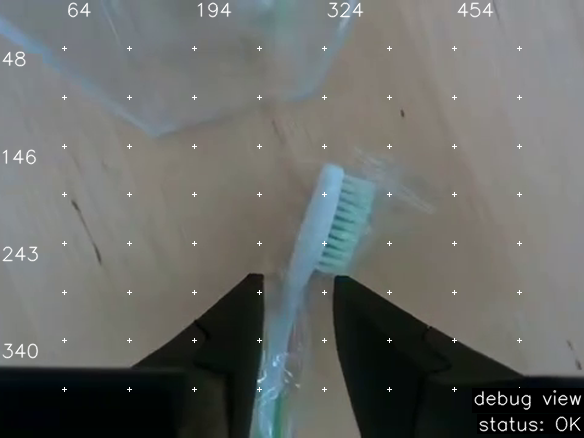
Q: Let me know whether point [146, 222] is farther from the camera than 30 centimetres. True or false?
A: False
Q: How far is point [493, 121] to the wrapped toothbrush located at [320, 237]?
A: ~6.4 centimetres
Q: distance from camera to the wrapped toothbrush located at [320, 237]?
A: ~11.7 centimetres
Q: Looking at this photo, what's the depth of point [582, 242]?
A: ~12.8 centimetres
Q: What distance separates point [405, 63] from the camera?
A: ~12.2 centimetres
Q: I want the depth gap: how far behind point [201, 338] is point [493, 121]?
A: ~5.8 centimetres
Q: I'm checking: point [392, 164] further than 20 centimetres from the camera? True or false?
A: False
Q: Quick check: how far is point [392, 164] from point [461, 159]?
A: ~2.1 centimetres
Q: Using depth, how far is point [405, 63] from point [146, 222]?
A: ~9.2 centimetres
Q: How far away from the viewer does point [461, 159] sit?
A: ~12.4 centimetres
